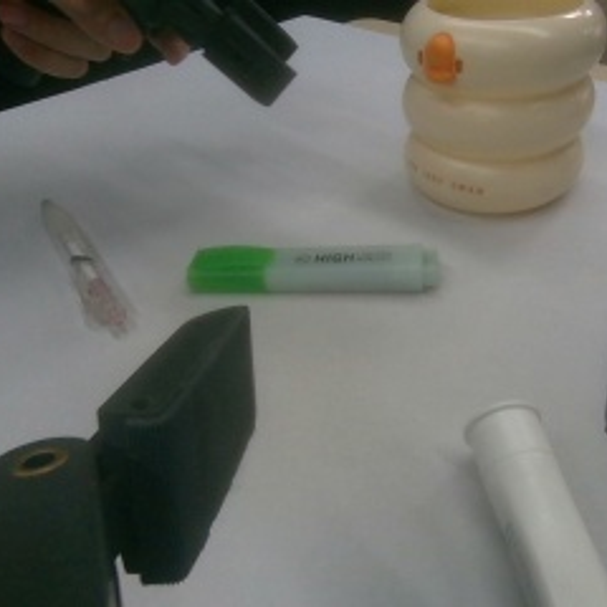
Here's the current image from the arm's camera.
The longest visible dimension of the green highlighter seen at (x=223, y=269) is 0.121 metres.
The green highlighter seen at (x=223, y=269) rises 0.015 metres from the table.
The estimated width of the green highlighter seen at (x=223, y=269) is 0.021 metres.
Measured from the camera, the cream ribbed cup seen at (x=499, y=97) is 0.260 metres away.
